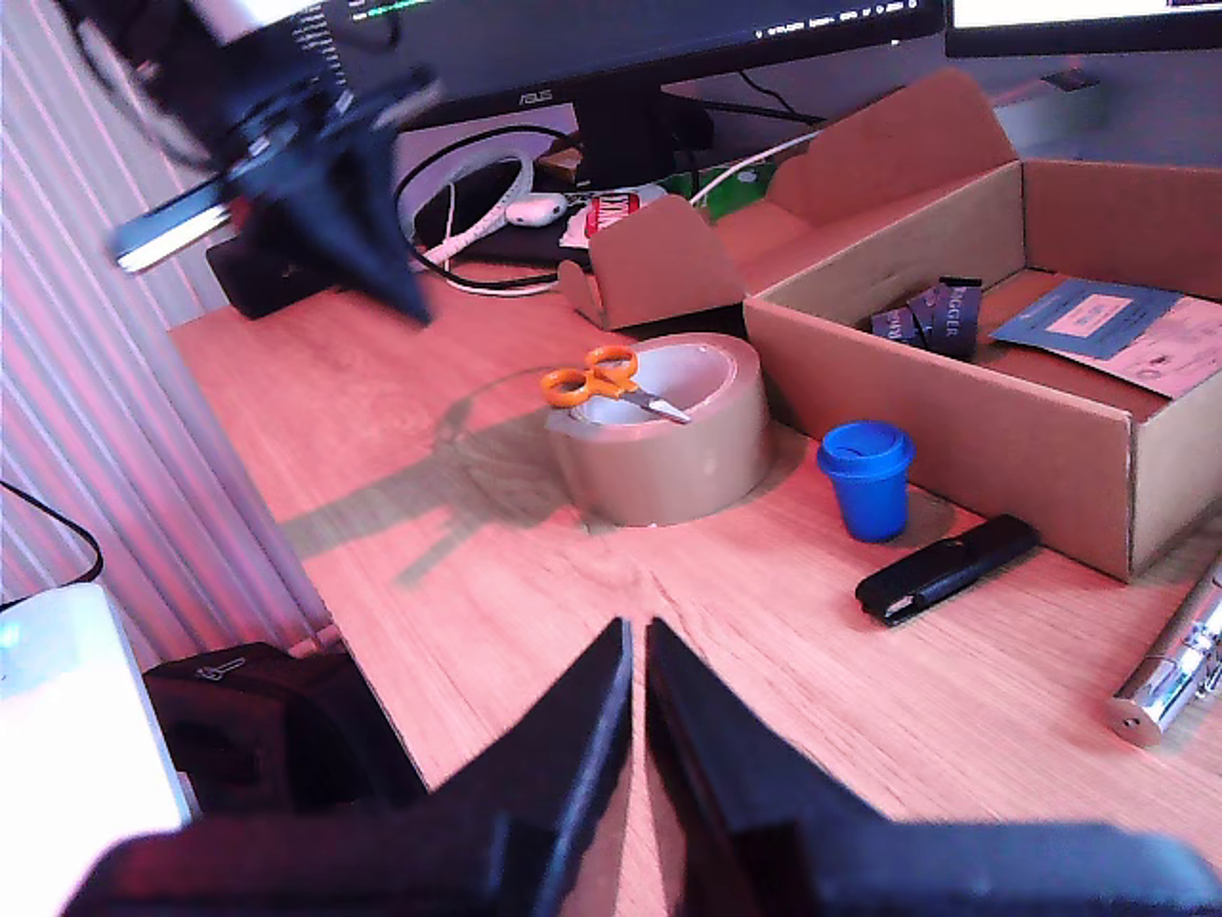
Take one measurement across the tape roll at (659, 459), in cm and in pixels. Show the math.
Real size ≈ 10.6 cm
Opposite edges: (552, 454), (767, 411)
Size in pixels = √((767 − 552)² + (454 − 411)²) = 219 px
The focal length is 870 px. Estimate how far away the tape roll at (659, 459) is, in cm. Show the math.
Distance = focal length × real size ÷ size in pixels = 870 × 10.6 ÷ 219 = 42.1 cm
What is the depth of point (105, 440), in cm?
112.0
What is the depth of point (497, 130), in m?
0.966
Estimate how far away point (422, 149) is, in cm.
94.9
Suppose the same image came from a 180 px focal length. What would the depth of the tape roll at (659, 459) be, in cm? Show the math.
Distance = focal length × real size ÷ size in pixels = 180 × 10.6 ÷ 219 = 8.7 cm
